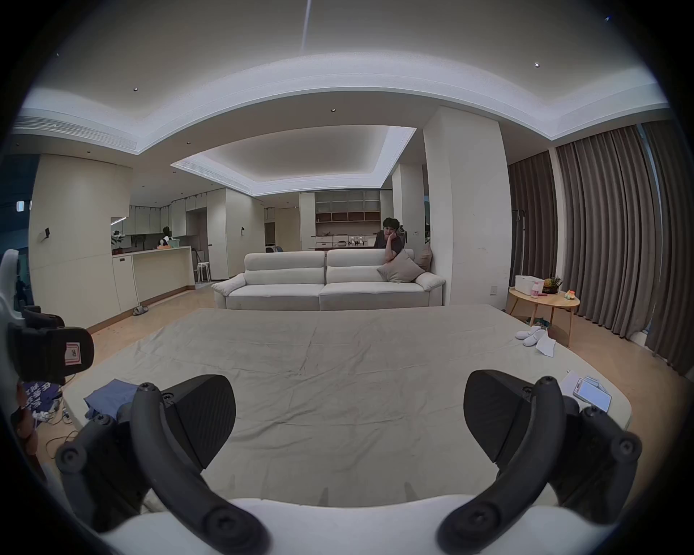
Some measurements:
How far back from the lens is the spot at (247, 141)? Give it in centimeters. 261.4 centimeters
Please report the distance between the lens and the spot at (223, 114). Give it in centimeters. 147.5 centimeters
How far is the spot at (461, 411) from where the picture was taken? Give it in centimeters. 38.9 centimeters
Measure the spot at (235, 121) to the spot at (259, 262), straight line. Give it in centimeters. 186.6 centimeters
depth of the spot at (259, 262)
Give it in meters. 2.666 meters
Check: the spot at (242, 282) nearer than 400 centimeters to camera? yes
